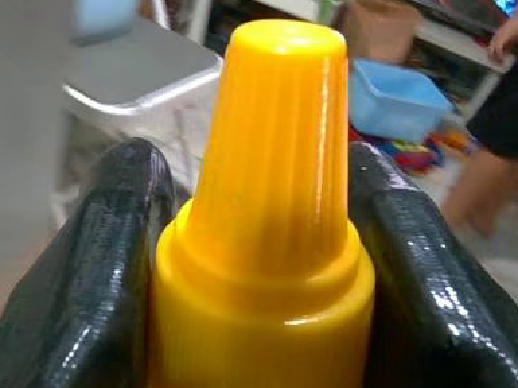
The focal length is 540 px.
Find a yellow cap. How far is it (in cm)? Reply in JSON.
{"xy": [273, 210], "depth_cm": 6.1}
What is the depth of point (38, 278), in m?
0.064
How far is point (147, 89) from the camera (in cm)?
93.5
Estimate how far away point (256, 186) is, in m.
0.061
